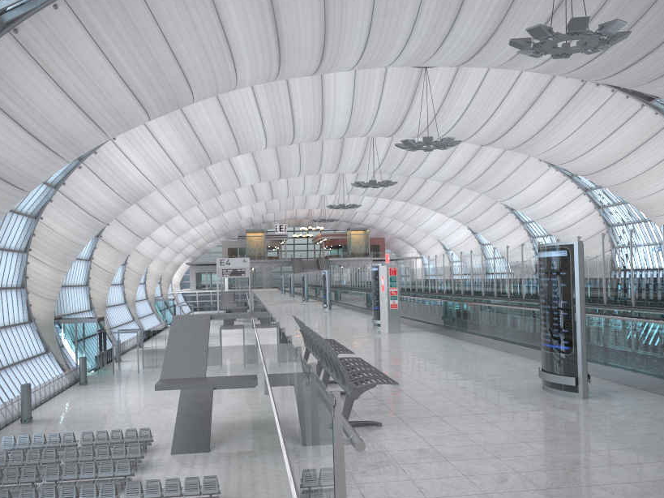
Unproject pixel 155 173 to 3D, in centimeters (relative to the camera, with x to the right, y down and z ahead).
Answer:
(-1156, -490, 4759)

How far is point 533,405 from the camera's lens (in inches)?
319

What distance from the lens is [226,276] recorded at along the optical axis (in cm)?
3411

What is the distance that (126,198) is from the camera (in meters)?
48.3

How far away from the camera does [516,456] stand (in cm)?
589

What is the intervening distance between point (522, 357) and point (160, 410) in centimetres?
2744

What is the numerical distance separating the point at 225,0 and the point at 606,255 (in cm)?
1897

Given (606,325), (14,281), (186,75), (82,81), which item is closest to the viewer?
(606,325)

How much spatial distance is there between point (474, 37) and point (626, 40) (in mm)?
6789

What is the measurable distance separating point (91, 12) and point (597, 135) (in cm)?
3586

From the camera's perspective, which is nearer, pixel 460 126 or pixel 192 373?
pixel 192 373

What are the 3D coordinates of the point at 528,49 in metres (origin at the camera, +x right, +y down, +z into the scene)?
(6.77, -6.89, 24.81)

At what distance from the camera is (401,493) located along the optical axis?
4.99 m

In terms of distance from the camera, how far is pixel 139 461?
82.0 ft

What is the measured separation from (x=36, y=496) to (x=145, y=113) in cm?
1726

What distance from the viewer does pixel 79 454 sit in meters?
25.3

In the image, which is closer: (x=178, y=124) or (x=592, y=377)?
(x=592, y=377)

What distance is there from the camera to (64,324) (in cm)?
5194

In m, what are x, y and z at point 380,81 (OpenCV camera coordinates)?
(3.05, -10.46, 45.17)

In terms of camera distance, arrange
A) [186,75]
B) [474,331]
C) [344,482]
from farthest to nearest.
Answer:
[186,75] → [474,331] → [344,482]

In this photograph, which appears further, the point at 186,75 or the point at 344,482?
the point at 186,75

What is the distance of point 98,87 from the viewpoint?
28212 mm

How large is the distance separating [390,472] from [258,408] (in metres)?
31.8
